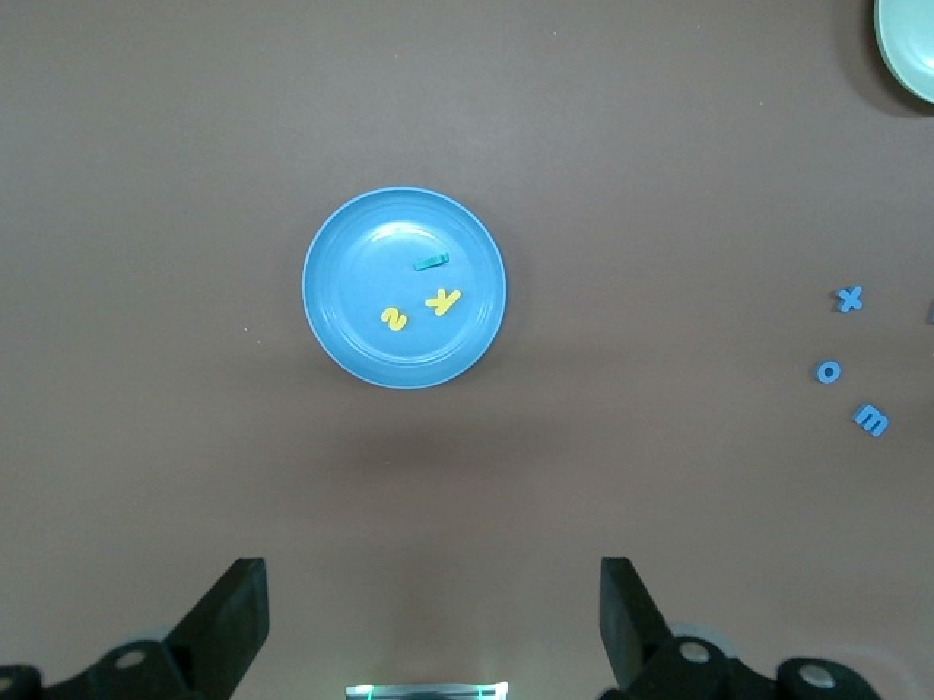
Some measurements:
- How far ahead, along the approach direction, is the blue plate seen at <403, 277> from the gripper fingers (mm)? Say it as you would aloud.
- Four hundred eight millimetres
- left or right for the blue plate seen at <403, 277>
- Left
